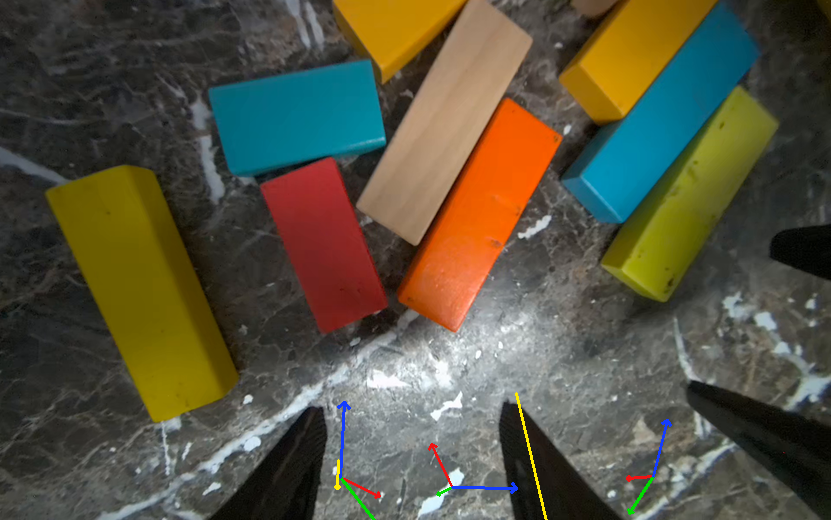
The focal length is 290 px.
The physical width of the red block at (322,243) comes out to 3.0 cm.
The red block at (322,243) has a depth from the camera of 11.6 cm.
